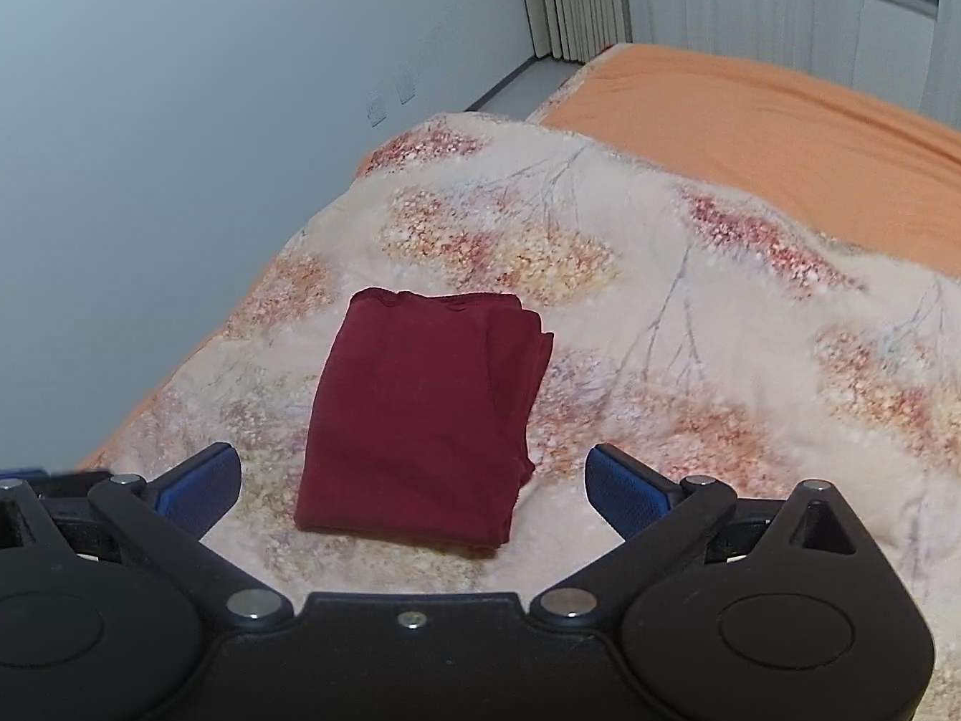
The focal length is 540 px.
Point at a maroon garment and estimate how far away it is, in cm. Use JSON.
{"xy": [428, 387], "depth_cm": 49.9}
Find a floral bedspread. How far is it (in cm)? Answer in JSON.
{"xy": [754, 351], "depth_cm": 46.4}
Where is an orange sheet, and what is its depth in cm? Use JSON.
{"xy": [858, 199], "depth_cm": 68.0}
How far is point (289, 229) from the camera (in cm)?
171.0
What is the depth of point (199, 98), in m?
1.29
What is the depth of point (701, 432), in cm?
44.9
